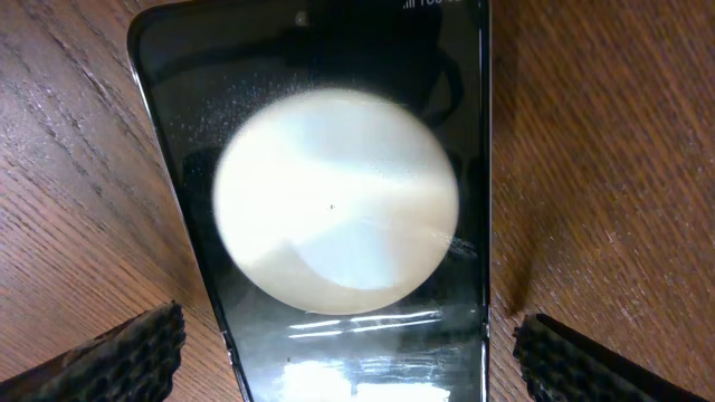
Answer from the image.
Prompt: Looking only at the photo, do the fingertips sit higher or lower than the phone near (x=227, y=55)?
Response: lower

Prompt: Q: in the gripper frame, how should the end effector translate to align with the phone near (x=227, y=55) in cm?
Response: 2.8 to the left, then 6.6 up

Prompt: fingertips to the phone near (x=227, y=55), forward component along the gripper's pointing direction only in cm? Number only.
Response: 1.4

